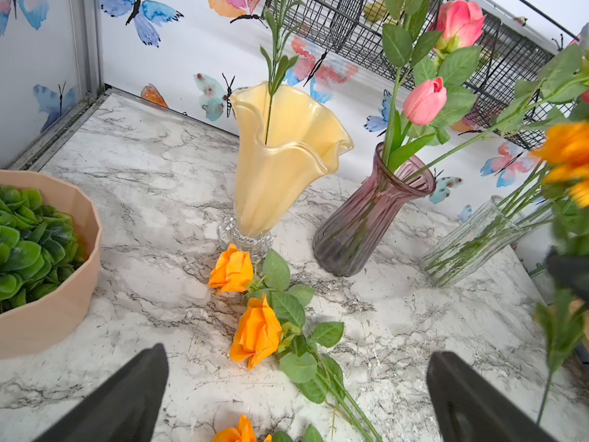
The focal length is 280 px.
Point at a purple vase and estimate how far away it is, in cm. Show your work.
Location: (349, 234)
Opposite edges: (331, 272), (414, 156)
Size in pixels = √((414 - 331)² + (272 - 156)²) = 143 px
Actual size ≈ 21.9 cm
Distance from the camera = focal length × actual size / size in pixels = 280 × 21.9 / 143 = 42.9 cm
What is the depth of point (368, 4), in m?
0.499
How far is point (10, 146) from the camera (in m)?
0.424
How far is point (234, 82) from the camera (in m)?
0.586
